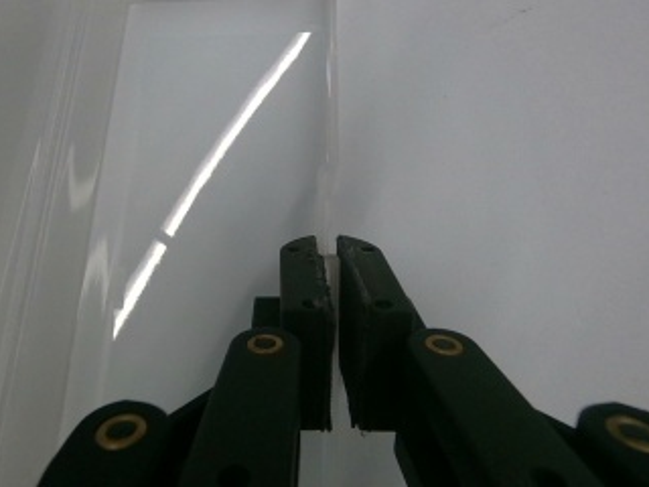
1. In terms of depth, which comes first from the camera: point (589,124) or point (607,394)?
point (607,394)
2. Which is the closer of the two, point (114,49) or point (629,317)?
point (629,317)
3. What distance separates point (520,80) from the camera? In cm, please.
13.8 centimetres
